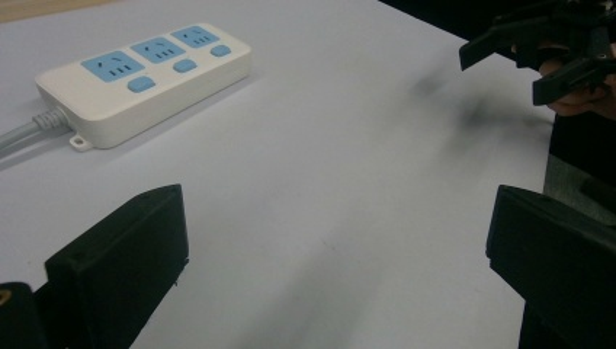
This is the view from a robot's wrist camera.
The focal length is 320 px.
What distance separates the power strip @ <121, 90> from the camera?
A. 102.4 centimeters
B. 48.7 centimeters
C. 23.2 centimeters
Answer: C.
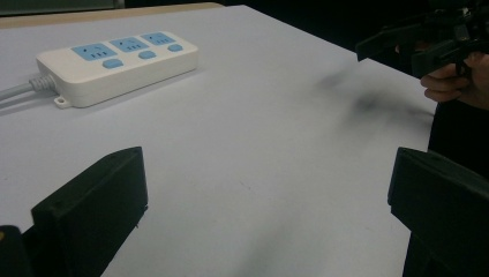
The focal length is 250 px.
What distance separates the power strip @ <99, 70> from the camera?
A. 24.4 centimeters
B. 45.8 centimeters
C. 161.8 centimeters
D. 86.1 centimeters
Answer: A.
